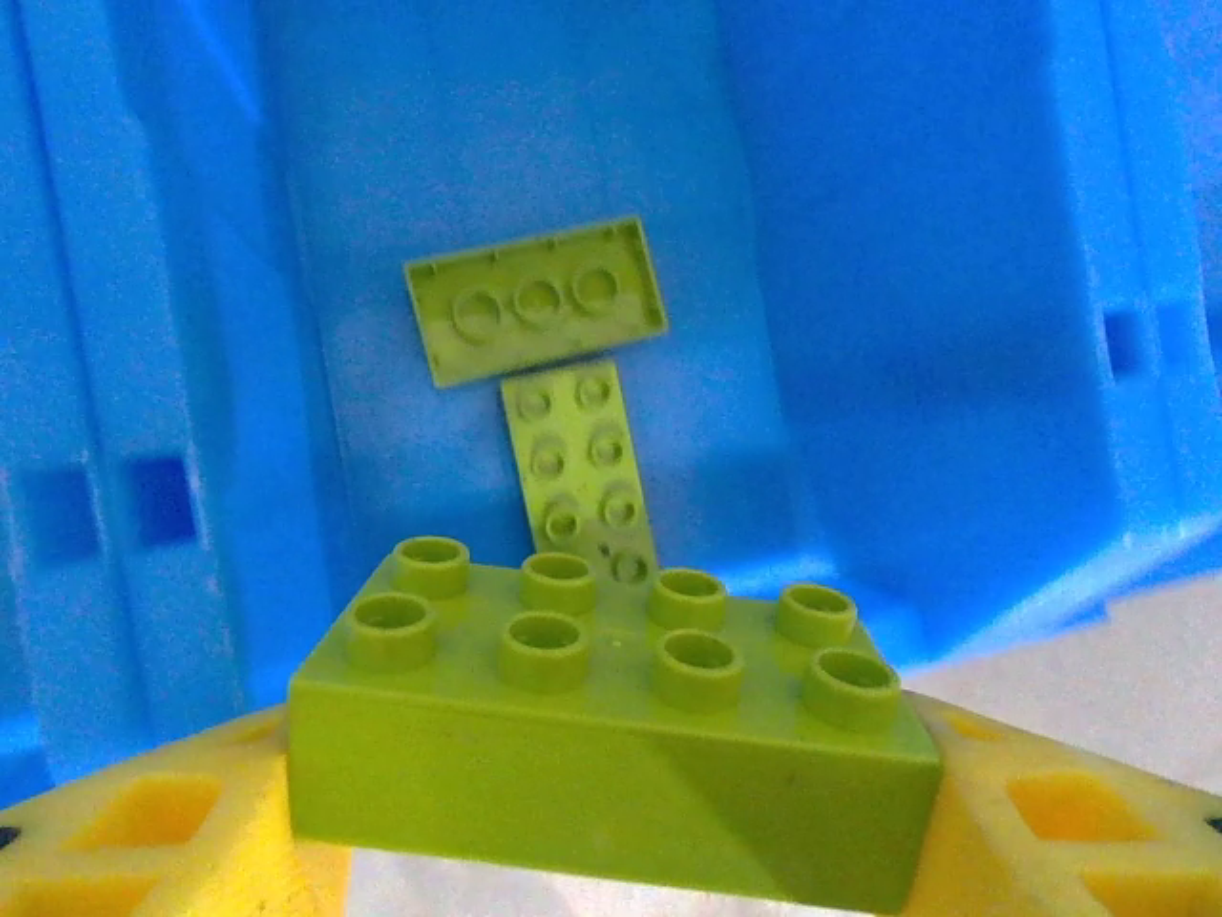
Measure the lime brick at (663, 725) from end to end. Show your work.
Actual span ≈ 6.2 cm
Endpoints: (293, 678), (937, 760)
Span in pixels = √((937 − 293)² + (760 − 678)²) = 649 px
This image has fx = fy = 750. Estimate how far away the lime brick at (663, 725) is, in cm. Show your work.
Distance from the camera = focal length × actual span ÷ span in pixels = 750 × 6.2 ÷ 649 = 7.2 cm
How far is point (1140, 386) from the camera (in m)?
0.119
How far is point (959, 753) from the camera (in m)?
0.073
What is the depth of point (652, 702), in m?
0.073
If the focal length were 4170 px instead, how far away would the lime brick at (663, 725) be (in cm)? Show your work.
Distance from the camera = focal length × actual span ÷ span in pixels = 4170 × 6.2 ÷ 649 = 39.8 cm
